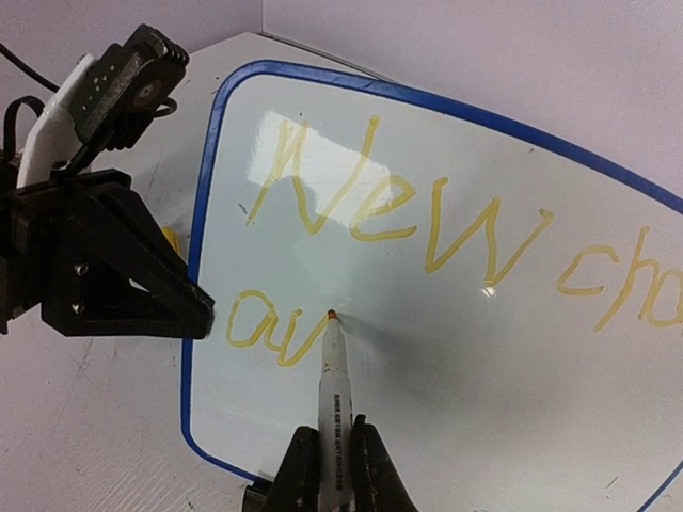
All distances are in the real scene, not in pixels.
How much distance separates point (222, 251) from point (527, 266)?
11.7cm

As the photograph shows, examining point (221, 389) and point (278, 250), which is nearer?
point (278, 250)

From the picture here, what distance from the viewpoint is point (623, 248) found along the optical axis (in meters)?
0.109

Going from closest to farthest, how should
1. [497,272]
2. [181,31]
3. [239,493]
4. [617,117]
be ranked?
[497,272] → [239,493] → [617,117] → [181,31]

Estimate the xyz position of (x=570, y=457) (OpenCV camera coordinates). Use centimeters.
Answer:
(11.8, 10.0, 13.8)

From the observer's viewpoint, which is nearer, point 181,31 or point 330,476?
point 330,476

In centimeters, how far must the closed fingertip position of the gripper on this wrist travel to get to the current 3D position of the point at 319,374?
5.8

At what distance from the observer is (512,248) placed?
11.9 cm

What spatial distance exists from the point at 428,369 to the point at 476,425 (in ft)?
0.127

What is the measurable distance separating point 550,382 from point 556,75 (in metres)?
0.421

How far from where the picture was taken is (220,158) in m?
0.133

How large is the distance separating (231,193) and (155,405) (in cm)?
18.2

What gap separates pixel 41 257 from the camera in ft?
0.401

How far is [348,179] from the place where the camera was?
125 millimetres

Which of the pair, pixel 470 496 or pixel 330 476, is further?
pixel 470 496

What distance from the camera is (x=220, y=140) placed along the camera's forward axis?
13.1 centimetres

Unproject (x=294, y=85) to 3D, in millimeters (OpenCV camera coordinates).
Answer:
(-14, -60, 119)

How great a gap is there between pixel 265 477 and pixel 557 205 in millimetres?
199

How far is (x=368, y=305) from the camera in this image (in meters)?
0.137

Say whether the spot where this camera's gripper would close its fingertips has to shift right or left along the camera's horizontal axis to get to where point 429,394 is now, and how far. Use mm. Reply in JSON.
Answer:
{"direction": "right", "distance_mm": 38}

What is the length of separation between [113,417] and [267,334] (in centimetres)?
17.0

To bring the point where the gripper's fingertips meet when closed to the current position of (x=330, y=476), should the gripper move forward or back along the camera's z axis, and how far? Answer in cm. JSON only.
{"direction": "back", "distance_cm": 1.8}

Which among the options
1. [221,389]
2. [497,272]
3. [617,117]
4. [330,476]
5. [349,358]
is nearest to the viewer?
[330,476]

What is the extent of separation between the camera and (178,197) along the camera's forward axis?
0.345 m

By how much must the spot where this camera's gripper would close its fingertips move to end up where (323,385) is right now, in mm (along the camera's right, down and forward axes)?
(-5, -12, 13)

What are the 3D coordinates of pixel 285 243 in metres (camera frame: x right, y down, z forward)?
(-0.018, -0.005, 0.137)

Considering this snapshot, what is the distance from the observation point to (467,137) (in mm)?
112
